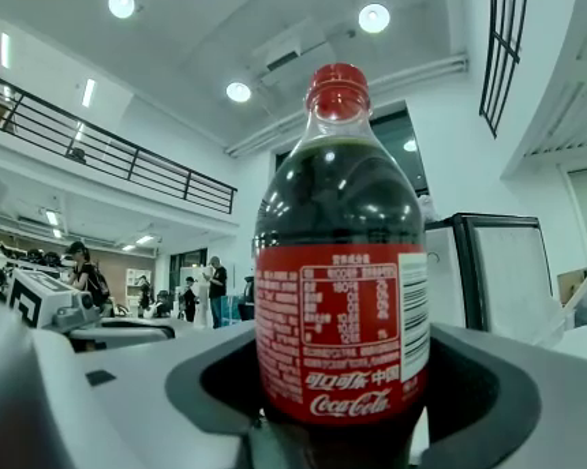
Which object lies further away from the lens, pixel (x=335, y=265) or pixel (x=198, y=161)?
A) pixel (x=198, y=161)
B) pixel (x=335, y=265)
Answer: A)
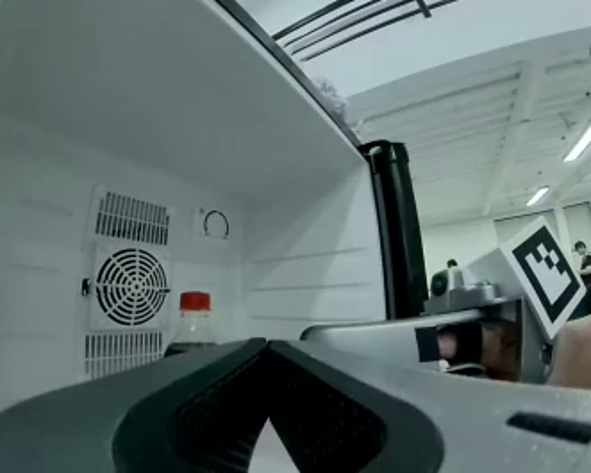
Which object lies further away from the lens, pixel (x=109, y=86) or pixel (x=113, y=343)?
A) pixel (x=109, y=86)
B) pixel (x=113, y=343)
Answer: B)
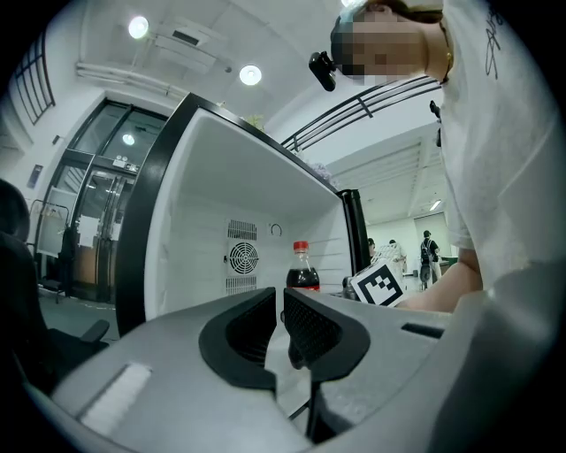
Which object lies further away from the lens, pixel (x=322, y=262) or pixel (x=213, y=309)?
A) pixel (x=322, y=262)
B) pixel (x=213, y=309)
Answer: A)
